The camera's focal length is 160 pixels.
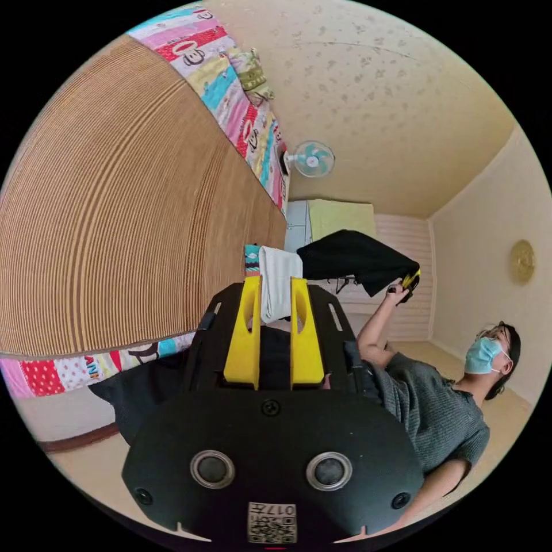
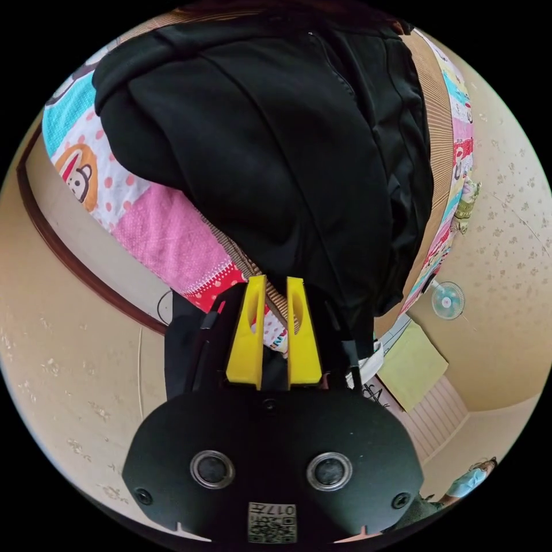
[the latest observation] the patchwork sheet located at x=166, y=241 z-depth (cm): 12.9
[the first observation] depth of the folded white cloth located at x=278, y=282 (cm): 67.6
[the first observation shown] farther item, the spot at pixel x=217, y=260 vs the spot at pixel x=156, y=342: spot at pixel x=217, y=260
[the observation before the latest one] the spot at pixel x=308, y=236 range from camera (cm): 187.1
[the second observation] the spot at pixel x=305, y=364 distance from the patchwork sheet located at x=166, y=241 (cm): 15.3
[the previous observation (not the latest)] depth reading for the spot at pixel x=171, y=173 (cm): 28.8
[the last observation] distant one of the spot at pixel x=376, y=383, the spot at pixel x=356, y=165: spot at pixel x=376, y=383
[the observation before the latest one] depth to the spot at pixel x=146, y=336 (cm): 26.4
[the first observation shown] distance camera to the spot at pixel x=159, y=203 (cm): 27.8
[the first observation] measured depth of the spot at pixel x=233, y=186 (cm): 54.0
